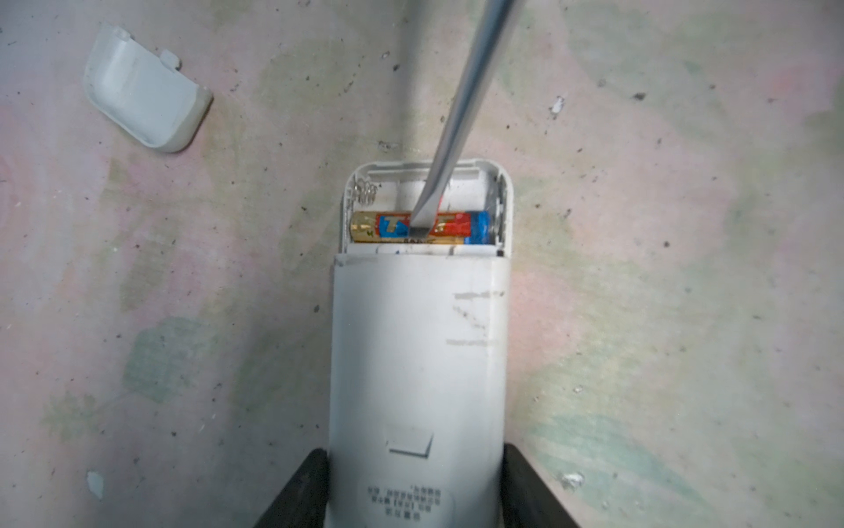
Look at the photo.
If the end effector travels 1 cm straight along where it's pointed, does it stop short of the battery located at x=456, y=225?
yep
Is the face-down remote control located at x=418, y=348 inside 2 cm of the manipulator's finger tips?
nope
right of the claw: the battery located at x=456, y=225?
yep
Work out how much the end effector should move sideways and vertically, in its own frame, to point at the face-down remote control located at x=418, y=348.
right by 0.3 cm and up by 3.6 cm
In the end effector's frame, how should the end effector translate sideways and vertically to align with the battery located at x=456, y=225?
right by 1.5 cm and up by 6.4 cm
